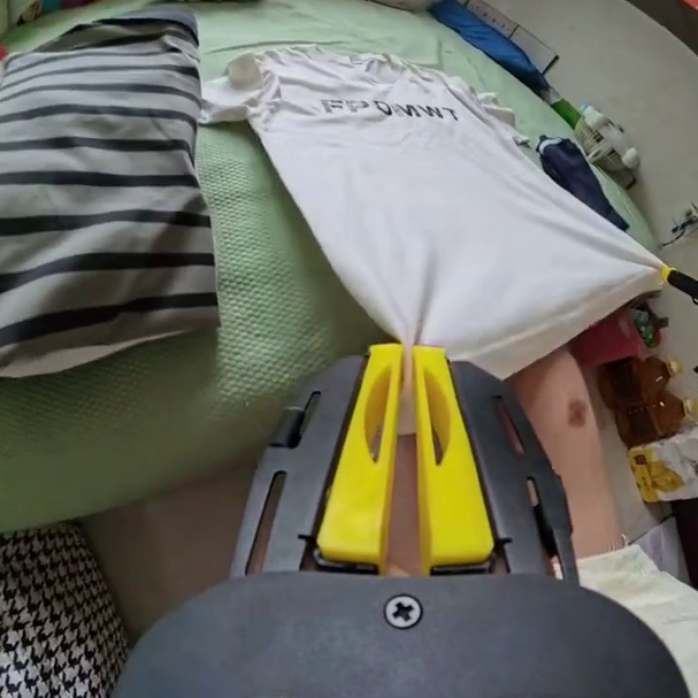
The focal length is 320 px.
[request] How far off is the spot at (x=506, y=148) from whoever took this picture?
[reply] 50.3 cm
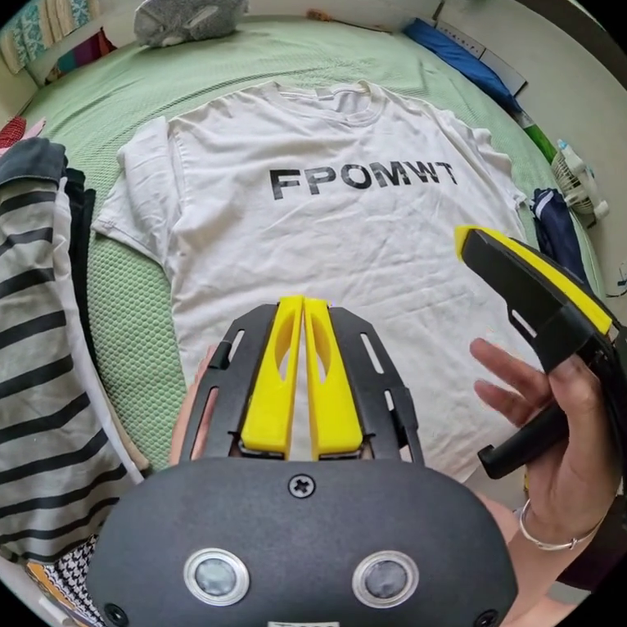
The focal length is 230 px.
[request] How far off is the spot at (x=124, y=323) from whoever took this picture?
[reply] 19.1 cm
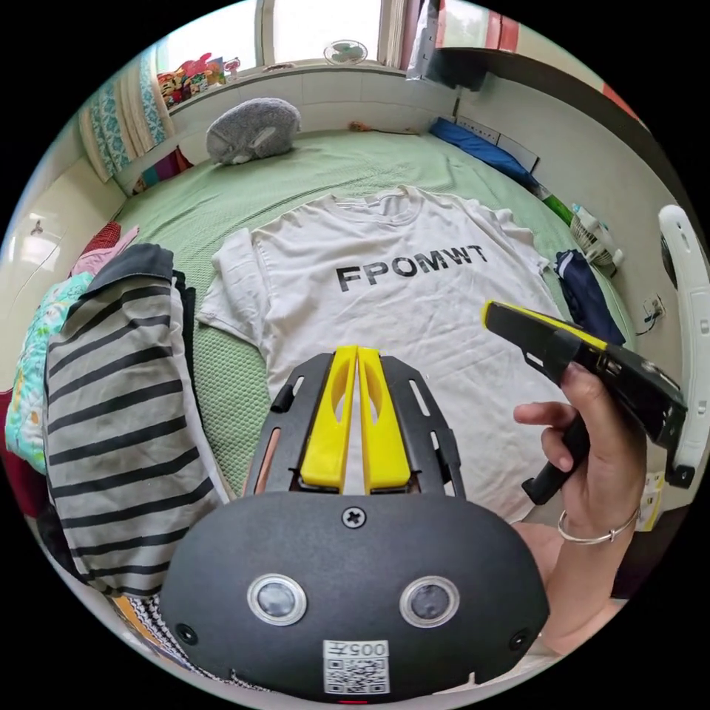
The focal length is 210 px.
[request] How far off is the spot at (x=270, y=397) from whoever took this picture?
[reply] 24.1 cm
